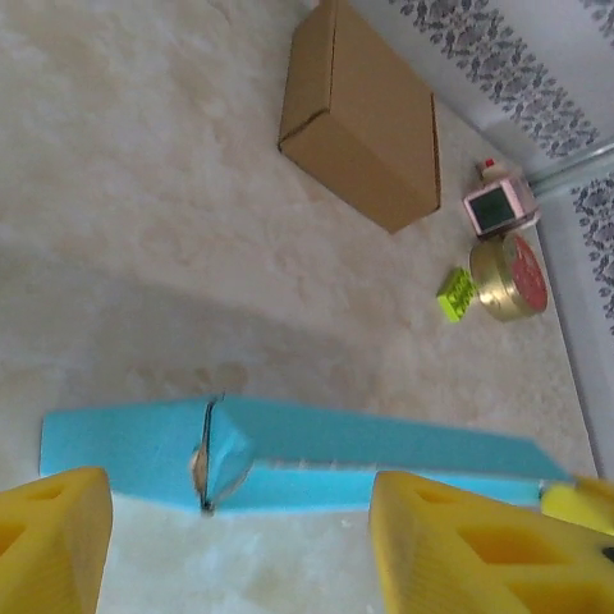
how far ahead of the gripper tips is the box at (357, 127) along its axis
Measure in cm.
34.4cm ahead.
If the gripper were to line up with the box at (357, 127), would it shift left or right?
Looks like right.
